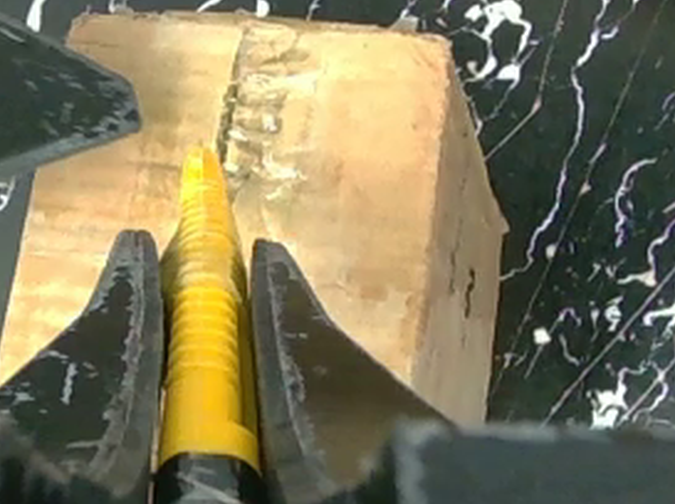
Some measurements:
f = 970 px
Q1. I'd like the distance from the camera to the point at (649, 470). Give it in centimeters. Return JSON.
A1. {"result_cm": 3.6}

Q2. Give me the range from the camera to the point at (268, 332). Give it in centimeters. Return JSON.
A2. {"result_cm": 10.7}

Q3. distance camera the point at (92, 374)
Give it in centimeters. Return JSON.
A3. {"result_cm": 9.3}

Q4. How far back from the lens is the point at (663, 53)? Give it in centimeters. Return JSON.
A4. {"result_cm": 43.0}

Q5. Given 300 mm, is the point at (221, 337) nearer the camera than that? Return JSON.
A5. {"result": true}

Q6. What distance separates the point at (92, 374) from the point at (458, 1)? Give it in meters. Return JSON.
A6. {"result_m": 0.393}

